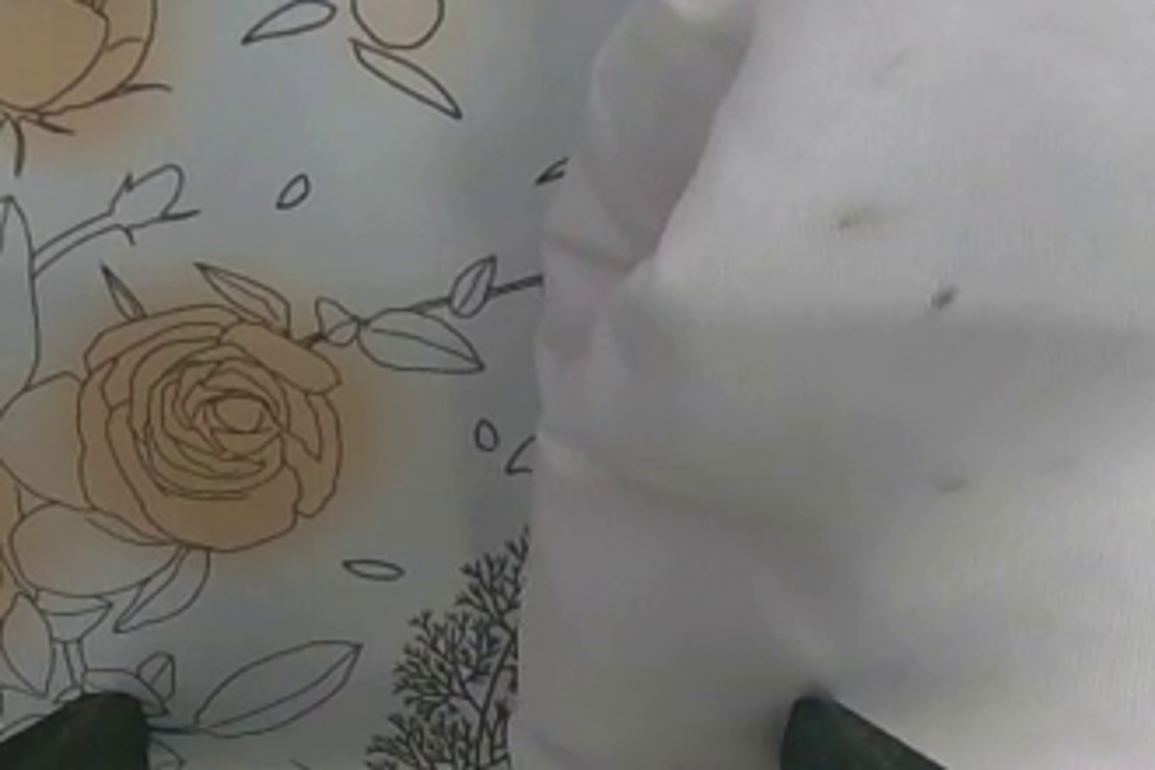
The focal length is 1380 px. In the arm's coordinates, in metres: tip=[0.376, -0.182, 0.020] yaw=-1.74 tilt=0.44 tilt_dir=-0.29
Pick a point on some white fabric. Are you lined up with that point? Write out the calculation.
White fabric: at (1097, 379)
Going straight down, the gripper lands at: (459, 718)
Gap right in the picture: about 0.060 m
Gap up in the picture: about 0.042 m
Picture right, in the arm's axes = (cos(yaw), sin(yaw)) = (cos(-1.74), sin(-1.74)) = (-0.168, -0.986)
Picture up, in the arm's axes = (-sin(yaw), cos(yaw)) = (0.986, -0.168)
Move = gap right * picture right + gap up * picture up = 0.060 * (-0.168, -0.986) + 0.042 * (0.986, -0.168) = (0.031, -0.066) m
Goal = tip + move = (0.376, -0.182) + (0.031, -0.066) = (0.407, -0.248) m
Distance to move = sqrt(0.031^2 + (-0.066)^2) = 0.073 m
Lined up (within 0.02 m)? 0.073 >= 0.02, so no
